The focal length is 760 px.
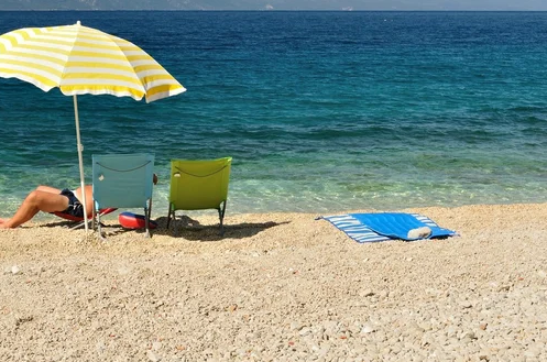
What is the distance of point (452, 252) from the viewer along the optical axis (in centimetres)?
645

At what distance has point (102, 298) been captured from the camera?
5.23 meters

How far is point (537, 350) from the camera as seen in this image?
174 inches

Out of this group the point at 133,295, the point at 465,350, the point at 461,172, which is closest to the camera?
the point at 465,350

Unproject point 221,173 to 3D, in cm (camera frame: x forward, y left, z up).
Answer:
(794, 54, 8)

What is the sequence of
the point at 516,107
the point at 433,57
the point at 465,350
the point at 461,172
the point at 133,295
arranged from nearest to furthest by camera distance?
the point at 465,350 → the point at 133,295 → the point at 461,172 → the point at 516,107 → the point at 433,57

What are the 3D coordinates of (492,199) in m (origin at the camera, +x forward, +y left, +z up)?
(11.27, -3.23, -0.28)

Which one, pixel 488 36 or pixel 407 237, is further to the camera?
pixel 488 36

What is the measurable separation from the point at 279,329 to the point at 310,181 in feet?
24.5

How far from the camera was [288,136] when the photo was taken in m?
16.4

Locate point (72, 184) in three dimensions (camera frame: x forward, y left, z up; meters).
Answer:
(11.85, 3.17, -0.05)

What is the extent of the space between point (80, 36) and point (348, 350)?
13.5 ft

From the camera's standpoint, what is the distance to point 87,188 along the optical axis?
8.06 m

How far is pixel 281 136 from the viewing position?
53.9 feet

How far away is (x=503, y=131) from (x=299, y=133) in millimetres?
4739

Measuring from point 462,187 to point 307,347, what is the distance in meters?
7.88

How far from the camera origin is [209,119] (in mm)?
19222

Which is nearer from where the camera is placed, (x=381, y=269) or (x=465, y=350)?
(x=465, y=350)

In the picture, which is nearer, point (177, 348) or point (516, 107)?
point (177, 348)

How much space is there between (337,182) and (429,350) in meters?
7.72

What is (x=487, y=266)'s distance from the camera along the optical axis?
234 inches

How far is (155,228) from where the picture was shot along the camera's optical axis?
327 inches

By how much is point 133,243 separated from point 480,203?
566 centimetres
